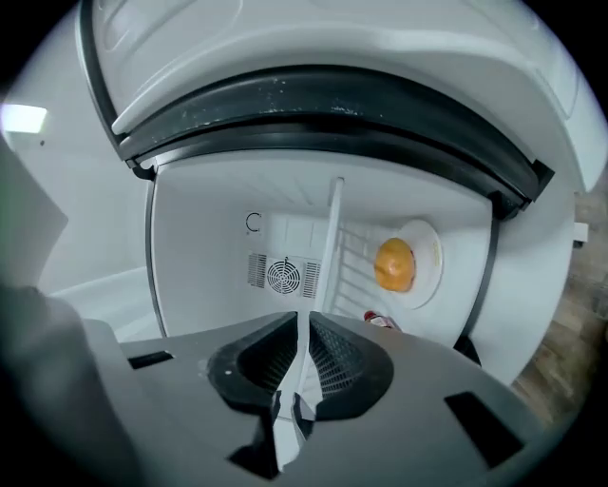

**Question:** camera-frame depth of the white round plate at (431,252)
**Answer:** The white round plate at (431,252) sits about 165 mm away.

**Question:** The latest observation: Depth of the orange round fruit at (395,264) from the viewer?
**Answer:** Estimated at 197 mm.

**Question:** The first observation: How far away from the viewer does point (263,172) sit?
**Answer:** Somewhere near 140 mm.

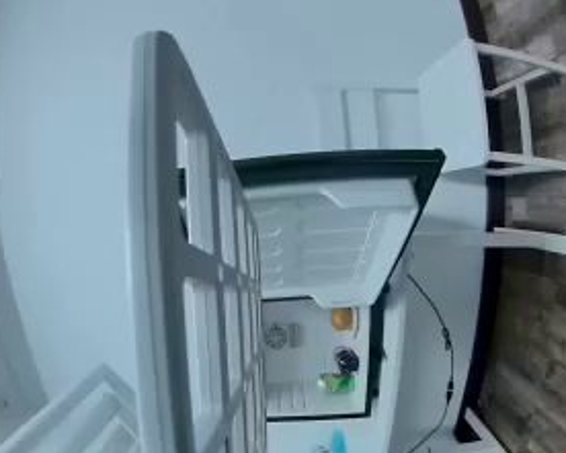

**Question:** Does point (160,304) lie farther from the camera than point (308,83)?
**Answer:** no

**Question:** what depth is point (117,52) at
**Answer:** Close to 1208 mm.

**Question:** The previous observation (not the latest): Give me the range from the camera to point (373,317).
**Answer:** About 250 mm from the camera.

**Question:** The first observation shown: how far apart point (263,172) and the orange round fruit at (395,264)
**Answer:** Approximately 221 mm.

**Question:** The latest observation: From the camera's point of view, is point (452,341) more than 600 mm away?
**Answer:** yes

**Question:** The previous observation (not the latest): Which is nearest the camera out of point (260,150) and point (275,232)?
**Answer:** Going with point (260,150).

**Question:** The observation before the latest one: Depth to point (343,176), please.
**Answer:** 125 mm, roughly.

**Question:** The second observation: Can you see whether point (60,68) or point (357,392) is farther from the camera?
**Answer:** Point (60,68) is further away.

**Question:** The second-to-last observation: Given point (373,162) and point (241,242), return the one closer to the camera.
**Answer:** The closer one is point (373,162).

